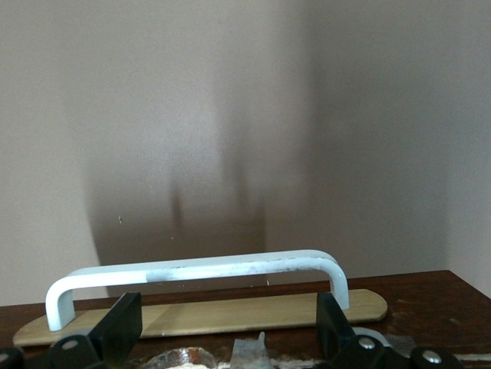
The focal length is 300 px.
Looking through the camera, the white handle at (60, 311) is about 0.18 m away.
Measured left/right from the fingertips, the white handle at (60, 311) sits 0.10 m to the left.
